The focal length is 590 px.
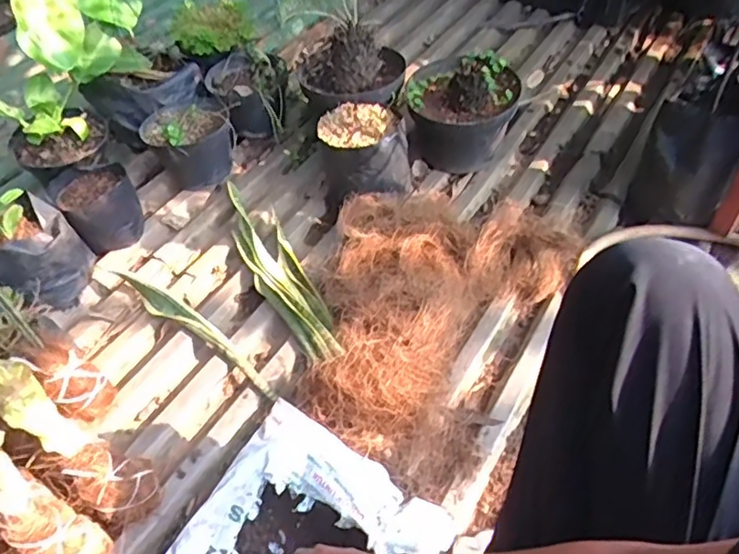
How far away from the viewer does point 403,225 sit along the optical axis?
0.944 metres

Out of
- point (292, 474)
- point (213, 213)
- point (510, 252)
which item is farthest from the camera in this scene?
point (213, 213)

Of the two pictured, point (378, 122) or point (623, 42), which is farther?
point (623, 42)

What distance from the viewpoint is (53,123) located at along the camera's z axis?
3.388ft

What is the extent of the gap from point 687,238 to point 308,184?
0.670 m

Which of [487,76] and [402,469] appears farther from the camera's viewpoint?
[487,76]

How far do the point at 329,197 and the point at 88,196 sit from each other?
1.375ft

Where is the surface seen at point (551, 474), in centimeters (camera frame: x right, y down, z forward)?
(14.8, 16.0, 48.1)

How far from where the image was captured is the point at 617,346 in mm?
428

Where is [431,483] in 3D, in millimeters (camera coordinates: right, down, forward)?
(81, 270, 776)

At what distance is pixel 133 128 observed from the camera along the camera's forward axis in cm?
119.2

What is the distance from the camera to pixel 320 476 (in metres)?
0.717

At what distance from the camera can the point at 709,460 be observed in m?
0.396

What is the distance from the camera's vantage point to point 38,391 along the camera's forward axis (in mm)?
720

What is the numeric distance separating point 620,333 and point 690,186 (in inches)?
25.80

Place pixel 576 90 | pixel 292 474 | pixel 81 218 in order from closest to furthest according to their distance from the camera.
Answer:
pixel 292 474 < pixel 81 218 < pixel 576 90

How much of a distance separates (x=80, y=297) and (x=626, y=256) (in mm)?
903

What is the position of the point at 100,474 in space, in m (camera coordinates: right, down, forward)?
(-0.324, 0.237, 0.714)

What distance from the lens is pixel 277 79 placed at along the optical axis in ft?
4.058

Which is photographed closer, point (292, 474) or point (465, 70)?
point (292, 474)

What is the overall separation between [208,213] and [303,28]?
783 millimetres

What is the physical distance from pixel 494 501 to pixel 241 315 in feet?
1.581

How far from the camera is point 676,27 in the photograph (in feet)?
4.999
